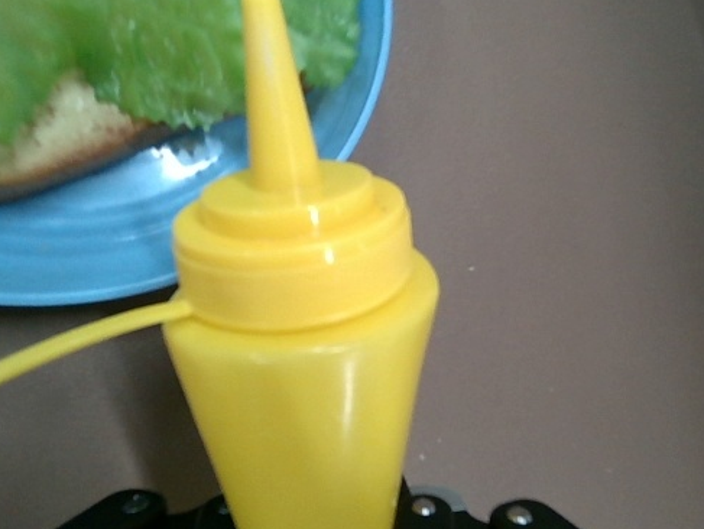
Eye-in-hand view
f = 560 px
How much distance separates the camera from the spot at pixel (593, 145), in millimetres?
250 millimetres
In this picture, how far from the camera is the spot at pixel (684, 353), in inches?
10.3 inches
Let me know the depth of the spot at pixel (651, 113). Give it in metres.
0.265 metres
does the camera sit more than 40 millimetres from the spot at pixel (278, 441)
yes
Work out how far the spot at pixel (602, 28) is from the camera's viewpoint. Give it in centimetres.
25.8 centimetres
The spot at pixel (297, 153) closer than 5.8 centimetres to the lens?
no
